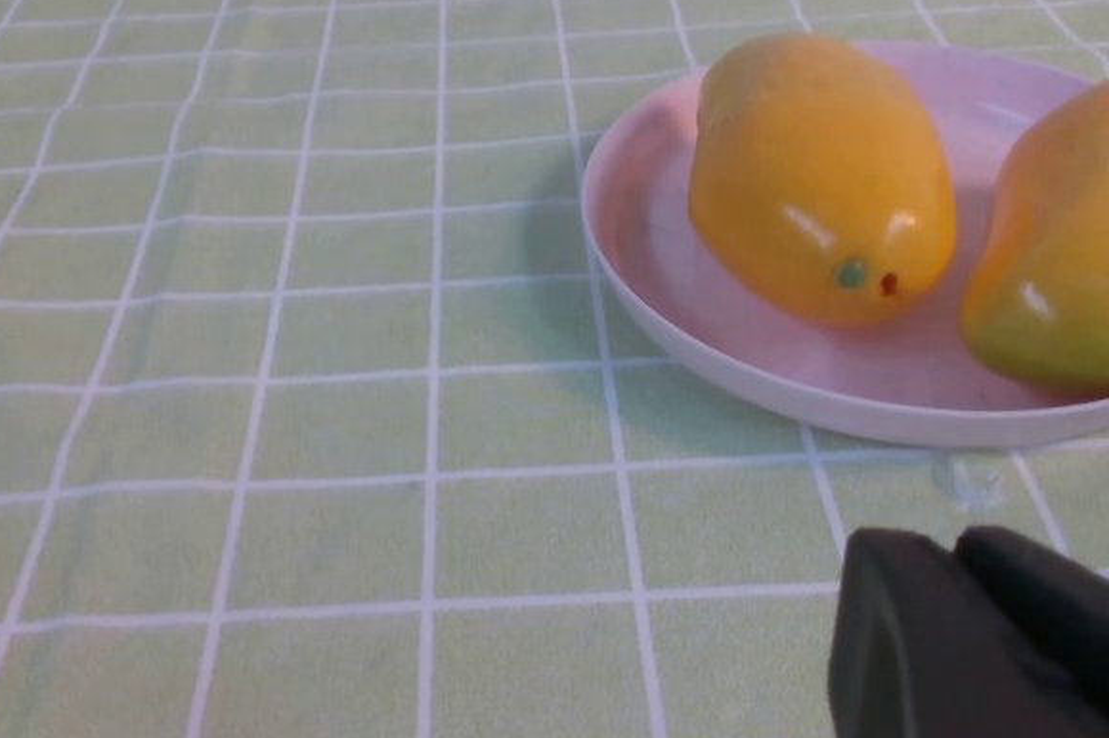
* **the pink plate near (651, 259) camera distance:** 0.355 metres
* **the fruit near (823, 174) measured width:** 0.067 metres
* **3D dist the fruit near (823, 174) to the pink plate near (651, 259):** 0.075 metres
